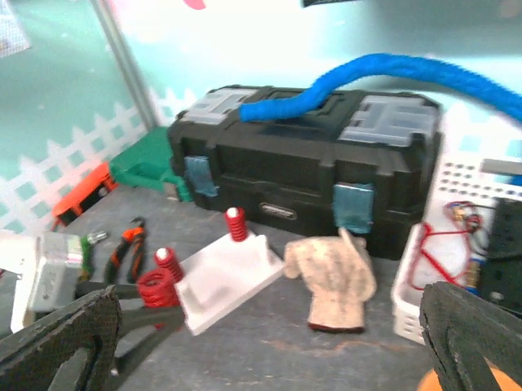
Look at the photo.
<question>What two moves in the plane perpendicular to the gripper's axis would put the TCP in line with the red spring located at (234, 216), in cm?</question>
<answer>left: 4; down: 18</answer>
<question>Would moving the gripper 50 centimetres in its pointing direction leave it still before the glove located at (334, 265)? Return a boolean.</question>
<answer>false</answer>
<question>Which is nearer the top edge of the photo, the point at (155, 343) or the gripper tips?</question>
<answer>the gripper tips</answer>
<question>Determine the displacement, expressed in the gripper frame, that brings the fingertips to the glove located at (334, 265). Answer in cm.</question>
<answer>right: 9; down: 19; forward: 25</answer>
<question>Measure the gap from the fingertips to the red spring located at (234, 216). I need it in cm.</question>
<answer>39</answer>
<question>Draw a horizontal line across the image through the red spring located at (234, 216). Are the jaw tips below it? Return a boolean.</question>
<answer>true</answer>
